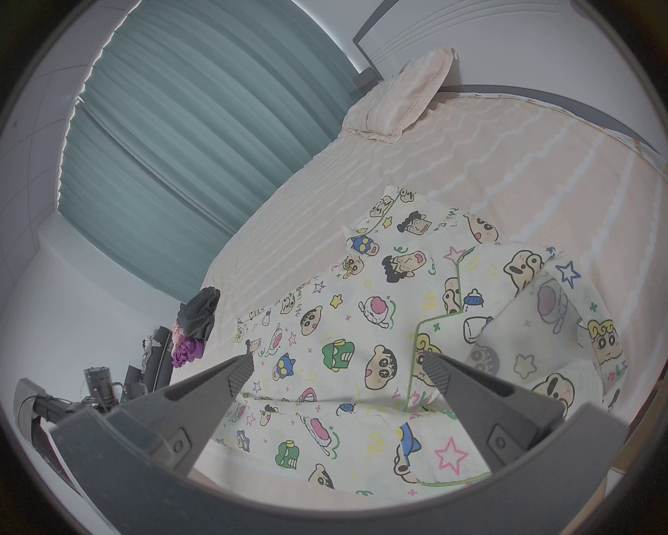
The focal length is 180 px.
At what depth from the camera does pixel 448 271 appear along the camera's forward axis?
172mm

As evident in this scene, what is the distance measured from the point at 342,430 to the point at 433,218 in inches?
10.95

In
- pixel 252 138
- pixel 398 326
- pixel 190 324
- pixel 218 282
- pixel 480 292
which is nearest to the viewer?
pixel 480 292

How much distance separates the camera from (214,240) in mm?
1589

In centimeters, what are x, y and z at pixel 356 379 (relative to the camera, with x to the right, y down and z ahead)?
(2.6, 12.6, 18.4)

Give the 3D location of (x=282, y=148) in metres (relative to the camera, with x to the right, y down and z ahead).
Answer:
(-0.400, -0.932, 1.226)

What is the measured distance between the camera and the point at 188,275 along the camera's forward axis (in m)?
1.78

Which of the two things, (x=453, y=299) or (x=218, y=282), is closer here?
(x=453, y=299)

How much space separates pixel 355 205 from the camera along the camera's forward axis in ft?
1.30

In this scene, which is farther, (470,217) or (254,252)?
(254,252)

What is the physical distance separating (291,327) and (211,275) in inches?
46.94

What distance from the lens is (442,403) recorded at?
11.7 cm

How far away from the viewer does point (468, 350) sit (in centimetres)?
12.5

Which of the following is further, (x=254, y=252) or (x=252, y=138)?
(x=252, y=138)

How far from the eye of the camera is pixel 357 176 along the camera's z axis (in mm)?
474

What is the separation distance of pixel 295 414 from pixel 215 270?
1242mm

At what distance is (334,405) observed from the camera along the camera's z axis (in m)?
0.16

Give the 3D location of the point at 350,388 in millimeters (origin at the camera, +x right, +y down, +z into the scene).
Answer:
(19, 137, 181)

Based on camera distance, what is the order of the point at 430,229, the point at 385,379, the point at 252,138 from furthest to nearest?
the point at 252,138 → the point at 430,229 → the point at 385,379

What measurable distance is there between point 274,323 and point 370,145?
62.0 centimetres

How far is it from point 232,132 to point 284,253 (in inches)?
50.78

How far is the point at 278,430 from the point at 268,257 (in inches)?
18.97

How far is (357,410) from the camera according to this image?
14.6 centimetres
